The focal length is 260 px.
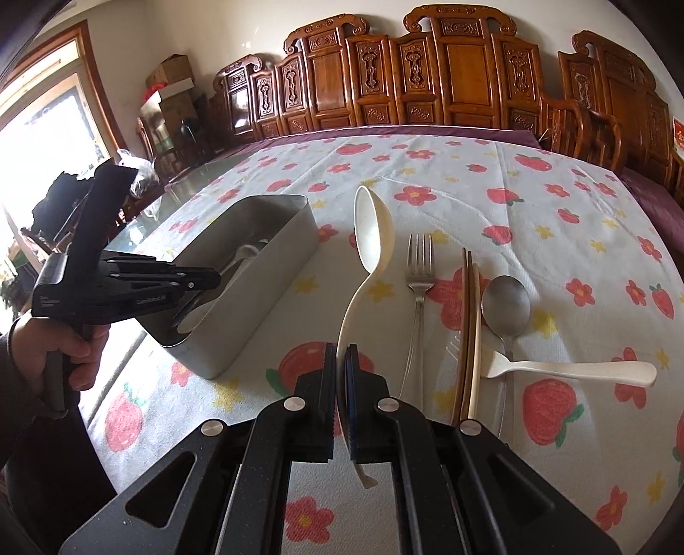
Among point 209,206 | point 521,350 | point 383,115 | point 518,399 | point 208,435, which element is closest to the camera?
point 208,435

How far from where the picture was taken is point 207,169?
0.80m

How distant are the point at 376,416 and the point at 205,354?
6.12 inches

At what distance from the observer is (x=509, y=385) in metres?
0.14

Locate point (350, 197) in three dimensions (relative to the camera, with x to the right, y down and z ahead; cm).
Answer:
(1.4, -12.7, 35.7)

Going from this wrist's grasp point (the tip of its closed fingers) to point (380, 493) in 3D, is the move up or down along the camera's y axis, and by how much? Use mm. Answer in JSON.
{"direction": "down", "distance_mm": 85}

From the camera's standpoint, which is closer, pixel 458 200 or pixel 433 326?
pixel 433 326

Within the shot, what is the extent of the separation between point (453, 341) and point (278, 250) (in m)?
0.17

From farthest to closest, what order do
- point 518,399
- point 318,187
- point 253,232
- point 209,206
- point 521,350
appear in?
point 209,206 > point 318,187 > point 253,232 > point 521,350 > point 518,399

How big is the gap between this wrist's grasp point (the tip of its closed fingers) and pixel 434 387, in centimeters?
7.5

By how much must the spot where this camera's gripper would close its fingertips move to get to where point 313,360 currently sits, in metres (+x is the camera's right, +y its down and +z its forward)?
(-0.021, 0.019, 0.066)

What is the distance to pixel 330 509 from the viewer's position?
0.12 metres

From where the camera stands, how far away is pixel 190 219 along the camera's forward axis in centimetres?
47.2

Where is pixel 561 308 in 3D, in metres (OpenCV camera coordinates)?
(0.190, 0.017, 0.167)

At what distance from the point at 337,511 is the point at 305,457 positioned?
98 millimetres

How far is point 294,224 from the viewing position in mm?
244

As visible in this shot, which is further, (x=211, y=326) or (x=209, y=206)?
(x=209, y=206)

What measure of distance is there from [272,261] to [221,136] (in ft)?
6.38

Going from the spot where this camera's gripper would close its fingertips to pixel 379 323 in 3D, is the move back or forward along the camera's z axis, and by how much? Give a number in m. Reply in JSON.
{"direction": "forward", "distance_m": 0.076}

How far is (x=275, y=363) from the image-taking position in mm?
200

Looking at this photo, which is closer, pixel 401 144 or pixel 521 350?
pixel 521 350

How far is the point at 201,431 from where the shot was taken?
0.06 metres

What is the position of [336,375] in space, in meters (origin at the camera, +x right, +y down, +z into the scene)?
(-0.002, 0.035, 0.102)

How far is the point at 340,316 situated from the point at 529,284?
173mm

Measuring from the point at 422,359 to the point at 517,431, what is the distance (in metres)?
0.09

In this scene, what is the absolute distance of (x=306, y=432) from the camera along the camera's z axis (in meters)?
0.07

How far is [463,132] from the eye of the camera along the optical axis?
81.6 cm
